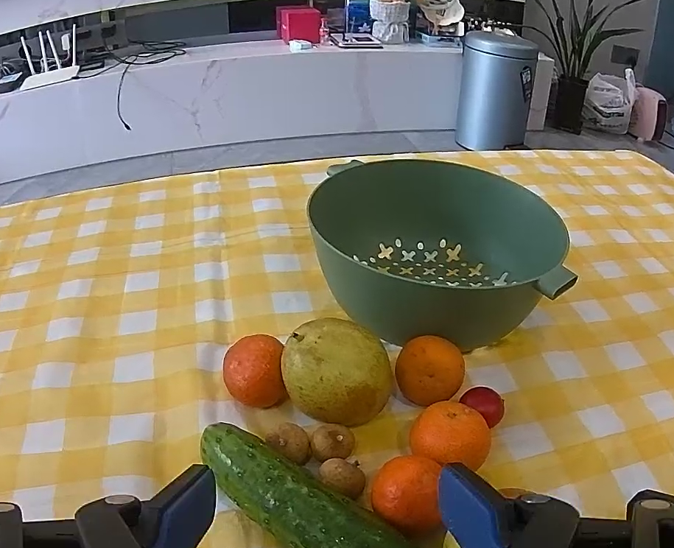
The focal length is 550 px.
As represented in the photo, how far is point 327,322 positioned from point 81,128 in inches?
63.93

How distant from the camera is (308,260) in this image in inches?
19.53

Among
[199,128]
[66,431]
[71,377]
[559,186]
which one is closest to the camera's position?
[66,431]

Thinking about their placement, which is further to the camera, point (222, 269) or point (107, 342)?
point (222, 269)

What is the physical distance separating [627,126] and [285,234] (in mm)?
2184

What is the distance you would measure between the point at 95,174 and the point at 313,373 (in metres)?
1.592

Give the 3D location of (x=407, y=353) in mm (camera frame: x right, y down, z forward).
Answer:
(45, 50, 348)

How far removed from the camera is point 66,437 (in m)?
0.320

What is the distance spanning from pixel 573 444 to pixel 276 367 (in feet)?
0.662

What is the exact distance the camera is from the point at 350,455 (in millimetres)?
322

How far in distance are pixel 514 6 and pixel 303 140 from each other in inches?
42.74

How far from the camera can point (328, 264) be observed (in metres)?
0.384

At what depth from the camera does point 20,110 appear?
152.7cm

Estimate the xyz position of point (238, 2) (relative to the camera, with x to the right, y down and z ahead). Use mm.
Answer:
(-351, -1007, 1827)

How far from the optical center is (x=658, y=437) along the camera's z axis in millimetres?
331

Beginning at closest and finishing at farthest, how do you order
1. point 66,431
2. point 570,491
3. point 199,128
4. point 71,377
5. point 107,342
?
point 570,491 → point 66,431 → point 71,377 → point 107,342 → point 199,128

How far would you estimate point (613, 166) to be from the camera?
0.736m

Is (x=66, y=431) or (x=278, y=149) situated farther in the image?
(x=278, y=149)

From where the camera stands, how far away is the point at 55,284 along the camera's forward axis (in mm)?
463

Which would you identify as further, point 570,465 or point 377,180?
point 377,180

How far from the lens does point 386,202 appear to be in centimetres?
49.1

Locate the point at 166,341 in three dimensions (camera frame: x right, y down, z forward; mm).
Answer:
(-129, 49, 402)

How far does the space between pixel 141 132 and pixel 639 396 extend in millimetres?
1689
